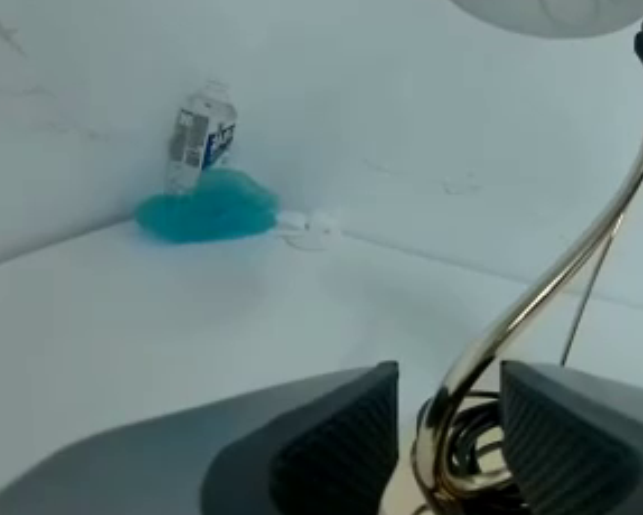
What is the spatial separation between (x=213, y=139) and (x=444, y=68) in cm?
35.9

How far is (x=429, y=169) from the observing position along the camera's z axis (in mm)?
514

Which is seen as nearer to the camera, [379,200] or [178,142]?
[178,142]

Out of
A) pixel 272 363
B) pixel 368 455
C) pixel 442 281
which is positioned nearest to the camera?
pixel 368 455

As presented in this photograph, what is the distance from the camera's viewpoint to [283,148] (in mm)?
567

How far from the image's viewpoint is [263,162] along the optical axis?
58.3 centimetres

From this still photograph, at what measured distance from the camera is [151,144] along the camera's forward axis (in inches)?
16.91

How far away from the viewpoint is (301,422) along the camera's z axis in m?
0.075

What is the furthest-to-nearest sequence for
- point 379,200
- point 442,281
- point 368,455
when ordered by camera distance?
point 379,200
point 442,281
point 368,455

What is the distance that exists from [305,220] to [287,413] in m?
0.493

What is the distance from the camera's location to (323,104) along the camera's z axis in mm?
526

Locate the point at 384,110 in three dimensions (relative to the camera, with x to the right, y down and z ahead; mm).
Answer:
(90, -233, 504)

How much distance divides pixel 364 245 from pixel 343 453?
486 mm

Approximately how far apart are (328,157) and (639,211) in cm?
57.3

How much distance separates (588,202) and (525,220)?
0.122 metres

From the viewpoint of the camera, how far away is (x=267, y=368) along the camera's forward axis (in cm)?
27.5

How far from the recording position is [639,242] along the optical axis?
43.8 centimetres

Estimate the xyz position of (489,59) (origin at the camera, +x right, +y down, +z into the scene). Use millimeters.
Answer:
(248, -315, 428)

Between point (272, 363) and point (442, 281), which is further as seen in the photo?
point (442, 281)

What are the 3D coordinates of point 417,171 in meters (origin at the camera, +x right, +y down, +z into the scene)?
(0.150, -0.139, 0.520)

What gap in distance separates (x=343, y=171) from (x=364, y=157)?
40mm

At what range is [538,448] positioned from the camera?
0.236 feet

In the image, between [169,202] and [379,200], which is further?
[379,200]
